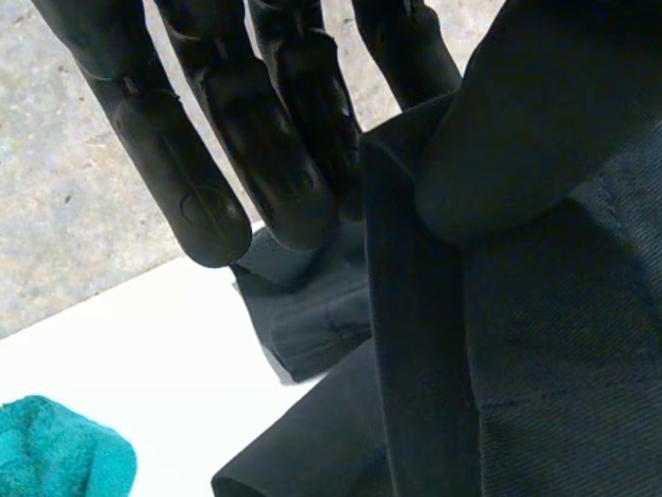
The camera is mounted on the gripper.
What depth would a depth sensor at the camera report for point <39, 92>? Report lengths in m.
0.546

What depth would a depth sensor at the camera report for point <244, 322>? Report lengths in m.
0.384

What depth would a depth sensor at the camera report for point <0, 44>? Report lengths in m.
0.528

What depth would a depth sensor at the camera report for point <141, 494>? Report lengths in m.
0.248

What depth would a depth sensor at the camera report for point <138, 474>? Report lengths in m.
0.264

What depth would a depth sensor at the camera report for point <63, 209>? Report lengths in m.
0.572

